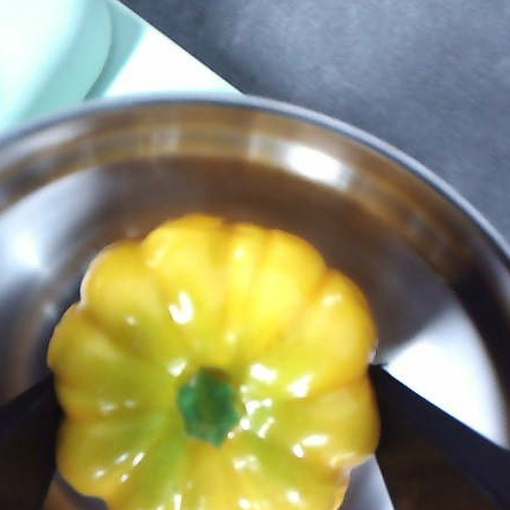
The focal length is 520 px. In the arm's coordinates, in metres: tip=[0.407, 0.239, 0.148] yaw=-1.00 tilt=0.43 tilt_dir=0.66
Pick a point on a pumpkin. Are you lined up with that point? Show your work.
Pumpkin: pixel (214, 373)
Where the gripper would land: (218, 387)
Offset right in the image ~ 0.000 m
Offset up in the image ~ 0.007 m
Image right, in the arm's axes = (cos(yaw), sin(yaw)) = (cos(-1.00), sin(-1.00)) = (0.540, -0.841)
Image up, in the arm's axes = (-sin(yaw), cos(yaw)) = (0.841, 0.540)
Move = offset right * image right + offset up * image up = 0.000 * (0.540, -0.841) + 0.007 * (0.841, 0.540) = (0.006, 0.004) m
Goal = tip + move = (0.407, 0.239) + (0.006, 0.004) = (0.413, 0.243) m
Distance to move = sqrt(0.006**2 + 0.004**2) = 0.007 m
Lined up (within 0.02 m)? 0.007 < 0.02, so yes
